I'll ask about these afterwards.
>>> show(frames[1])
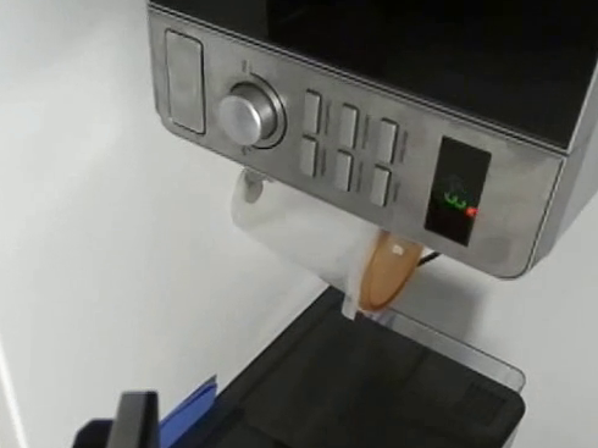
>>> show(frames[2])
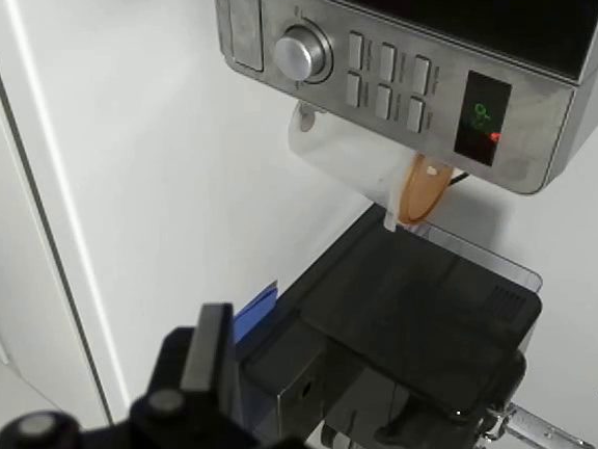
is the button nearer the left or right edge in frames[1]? Left
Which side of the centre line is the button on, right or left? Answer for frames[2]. Right
